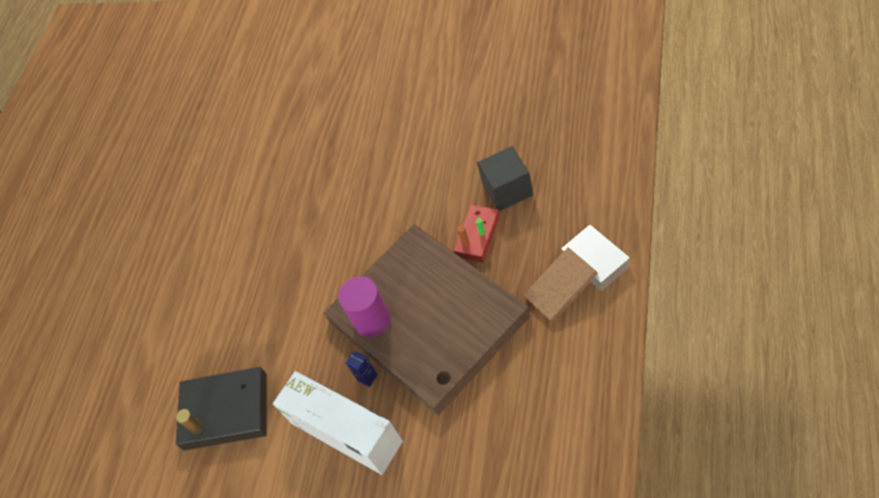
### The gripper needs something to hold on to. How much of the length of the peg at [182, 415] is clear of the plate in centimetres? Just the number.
4

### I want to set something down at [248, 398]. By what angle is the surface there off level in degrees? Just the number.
0

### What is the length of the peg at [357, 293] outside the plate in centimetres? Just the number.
7

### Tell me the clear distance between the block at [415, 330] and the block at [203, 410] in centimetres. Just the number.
10

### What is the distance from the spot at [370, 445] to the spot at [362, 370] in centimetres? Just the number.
11

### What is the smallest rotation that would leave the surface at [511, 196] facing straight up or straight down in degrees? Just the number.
90

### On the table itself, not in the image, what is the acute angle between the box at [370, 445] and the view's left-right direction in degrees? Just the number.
31

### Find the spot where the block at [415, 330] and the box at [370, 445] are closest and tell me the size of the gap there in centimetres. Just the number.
5

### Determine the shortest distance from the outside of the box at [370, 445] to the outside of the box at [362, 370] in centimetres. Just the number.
4

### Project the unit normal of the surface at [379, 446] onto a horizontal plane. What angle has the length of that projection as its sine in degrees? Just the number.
89

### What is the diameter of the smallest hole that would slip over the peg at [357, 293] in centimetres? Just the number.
5

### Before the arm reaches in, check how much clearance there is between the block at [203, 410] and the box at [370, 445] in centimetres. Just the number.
3

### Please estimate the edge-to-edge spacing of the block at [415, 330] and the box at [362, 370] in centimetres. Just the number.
1

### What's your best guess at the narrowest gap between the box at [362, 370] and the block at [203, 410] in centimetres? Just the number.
12

